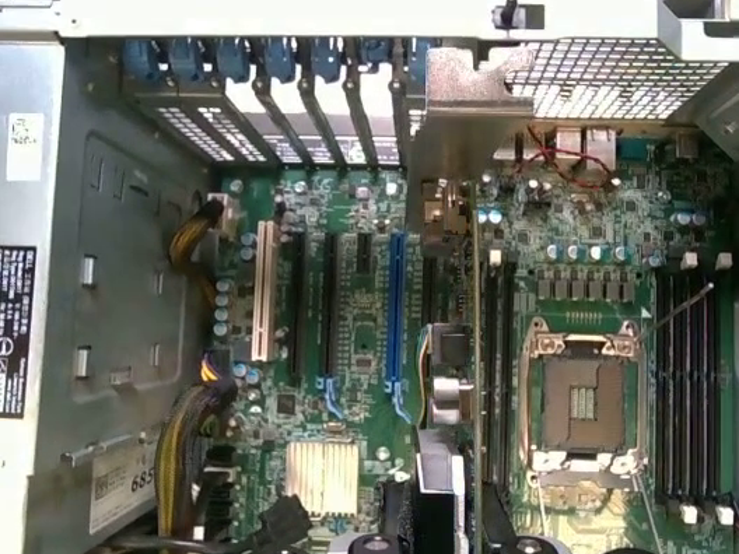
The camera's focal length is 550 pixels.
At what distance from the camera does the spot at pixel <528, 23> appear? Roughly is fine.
Maybe 20 centimeters.
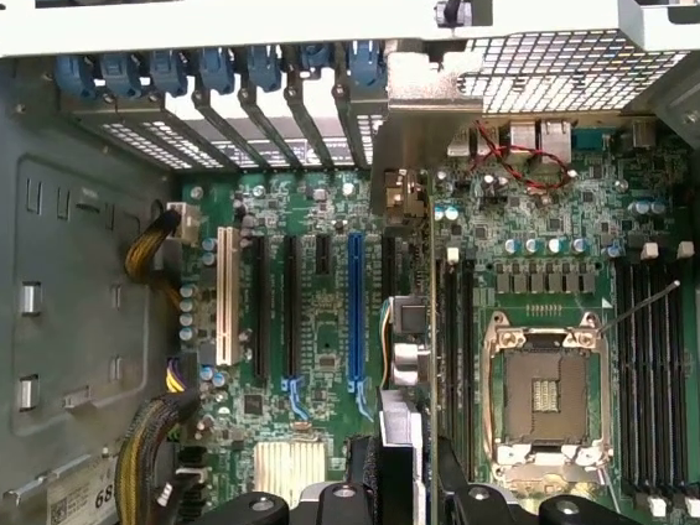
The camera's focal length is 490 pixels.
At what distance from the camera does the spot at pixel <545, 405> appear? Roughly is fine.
Maybe 29 centimeters.
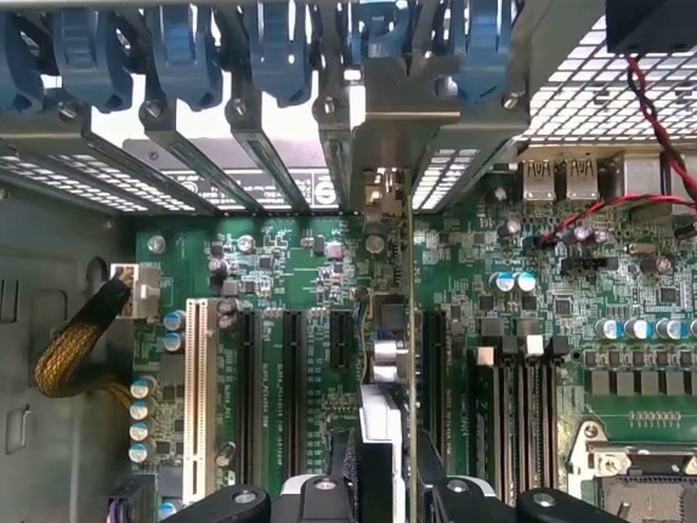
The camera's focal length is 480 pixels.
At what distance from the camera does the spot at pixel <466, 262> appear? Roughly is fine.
Maybe 21 centimeters.
